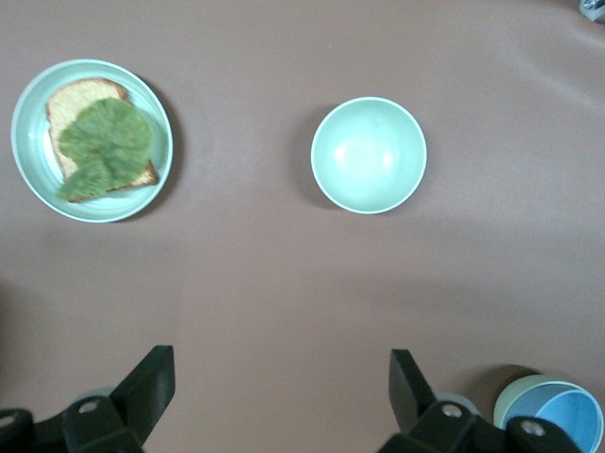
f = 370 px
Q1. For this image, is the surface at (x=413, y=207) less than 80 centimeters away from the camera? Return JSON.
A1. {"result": true}

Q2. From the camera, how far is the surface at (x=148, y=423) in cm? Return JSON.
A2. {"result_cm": 12.8}

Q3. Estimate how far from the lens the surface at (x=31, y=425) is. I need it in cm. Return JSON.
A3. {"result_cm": 10.1}

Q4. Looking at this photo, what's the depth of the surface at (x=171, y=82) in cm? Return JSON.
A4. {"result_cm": 46.7}

